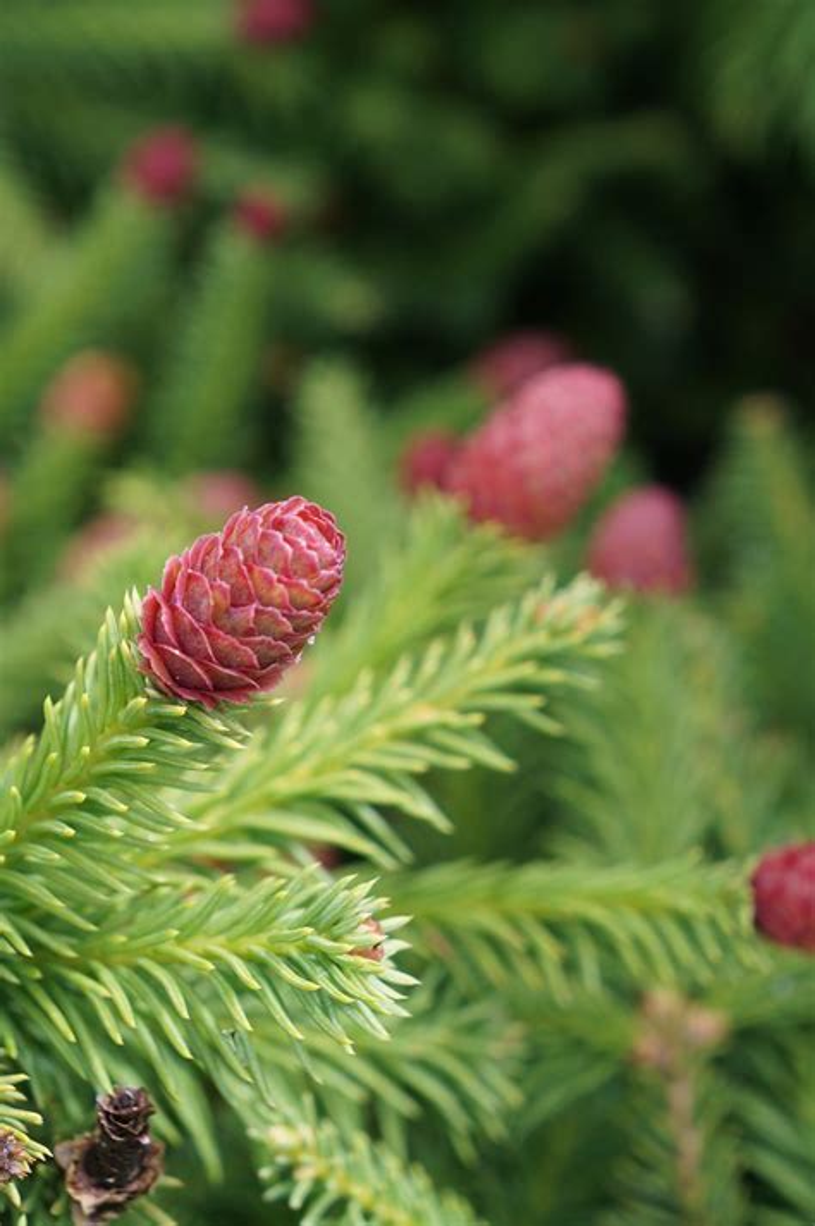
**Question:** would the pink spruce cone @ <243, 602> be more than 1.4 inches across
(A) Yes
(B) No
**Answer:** B

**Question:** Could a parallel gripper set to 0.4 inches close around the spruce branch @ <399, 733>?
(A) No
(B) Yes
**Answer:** A

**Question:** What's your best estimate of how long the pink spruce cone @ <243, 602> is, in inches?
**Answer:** 1 inch

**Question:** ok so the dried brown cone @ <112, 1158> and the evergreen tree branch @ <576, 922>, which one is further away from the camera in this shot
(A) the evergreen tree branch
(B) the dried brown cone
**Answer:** A

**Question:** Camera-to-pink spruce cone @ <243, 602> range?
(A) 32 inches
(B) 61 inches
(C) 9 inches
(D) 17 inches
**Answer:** C

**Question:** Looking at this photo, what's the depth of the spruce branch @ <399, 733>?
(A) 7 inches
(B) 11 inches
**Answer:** B

